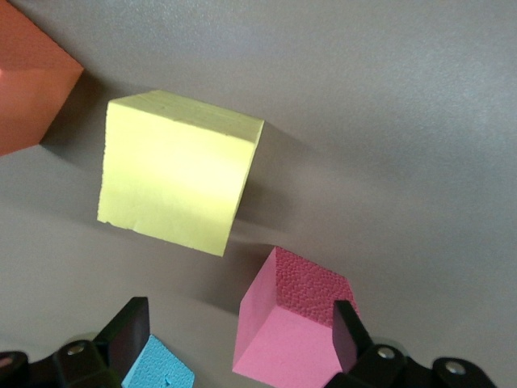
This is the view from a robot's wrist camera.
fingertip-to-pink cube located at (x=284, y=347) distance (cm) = 3.7
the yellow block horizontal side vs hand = left
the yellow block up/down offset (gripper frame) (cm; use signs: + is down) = -8.4
